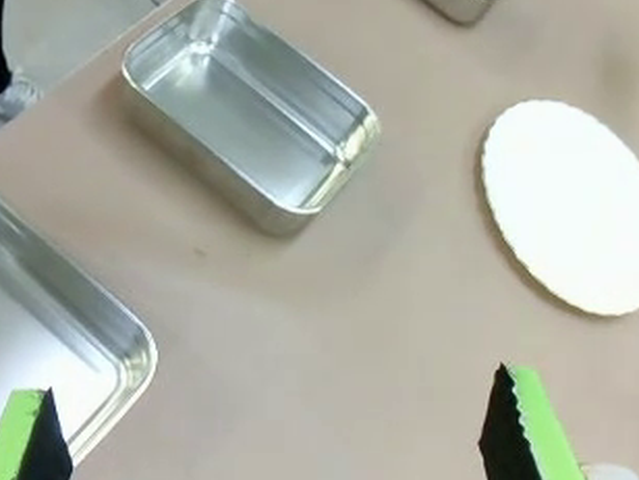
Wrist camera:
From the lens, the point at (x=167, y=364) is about 49.0 centimetres away.
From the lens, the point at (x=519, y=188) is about 67.0 centimetres away.
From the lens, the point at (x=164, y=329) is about 49.9 centimetres away.
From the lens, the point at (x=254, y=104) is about 60.3 centimetres away.
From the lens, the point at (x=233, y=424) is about 49.0 centimetres away.
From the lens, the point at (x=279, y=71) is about 59.3 centimetres away.
